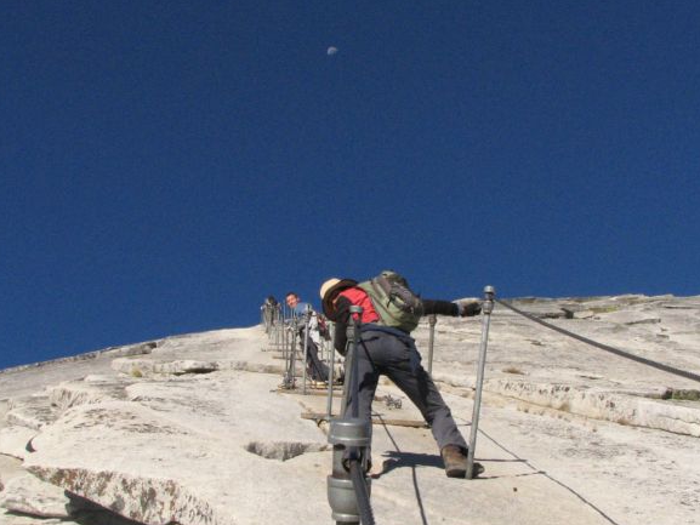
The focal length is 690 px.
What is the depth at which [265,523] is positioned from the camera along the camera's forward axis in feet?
13.9

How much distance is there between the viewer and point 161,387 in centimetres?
944

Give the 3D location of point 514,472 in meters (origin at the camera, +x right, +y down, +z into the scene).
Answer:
(1.46, 1.86, 5.90)

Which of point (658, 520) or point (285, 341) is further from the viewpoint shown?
point (285, 341)

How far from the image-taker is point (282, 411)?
27.6 feet

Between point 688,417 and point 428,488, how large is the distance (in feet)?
14.4

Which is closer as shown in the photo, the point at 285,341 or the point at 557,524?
the point at 557,524

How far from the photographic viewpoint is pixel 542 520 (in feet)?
14.9

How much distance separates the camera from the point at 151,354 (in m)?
18.4

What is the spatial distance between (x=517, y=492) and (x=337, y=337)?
2098mm

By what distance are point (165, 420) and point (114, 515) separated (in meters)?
1.21

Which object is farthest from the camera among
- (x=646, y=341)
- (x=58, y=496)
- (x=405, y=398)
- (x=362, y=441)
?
(x=646, y=341)

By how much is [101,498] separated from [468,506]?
2857 millimetres

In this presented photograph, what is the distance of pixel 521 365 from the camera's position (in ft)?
40.4

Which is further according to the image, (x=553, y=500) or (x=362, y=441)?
(x=553, y=500)

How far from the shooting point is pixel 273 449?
651 centimetres

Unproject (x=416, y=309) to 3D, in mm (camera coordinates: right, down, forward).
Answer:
(565, 404, 5759)

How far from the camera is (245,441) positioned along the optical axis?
6489mm

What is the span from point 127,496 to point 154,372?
9512mm

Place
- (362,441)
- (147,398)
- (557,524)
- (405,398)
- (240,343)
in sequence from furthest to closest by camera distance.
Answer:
1. (240,343)
2. (405,398)
3. (147,398)
4. (557,524)
5. (362,441)

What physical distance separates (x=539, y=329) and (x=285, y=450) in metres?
13.2

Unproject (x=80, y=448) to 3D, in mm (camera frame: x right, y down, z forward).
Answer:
(-2349, 1631, 6095)

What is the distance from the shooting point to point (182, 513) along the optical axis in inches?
195
